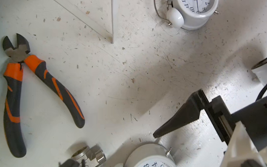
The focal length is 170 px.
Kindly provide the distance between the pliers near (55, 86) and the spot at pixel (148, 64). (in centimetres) roughly 14.5 cm
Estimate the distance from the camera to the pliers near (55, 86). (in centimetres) roughly 25.8 cm
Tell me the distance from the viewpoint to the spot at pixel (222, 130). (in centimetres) roughly 17.6 cm
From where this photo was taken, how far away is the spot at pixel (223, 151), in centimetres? roughly 29.9 cm
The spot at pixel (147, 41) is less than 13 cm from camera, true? no
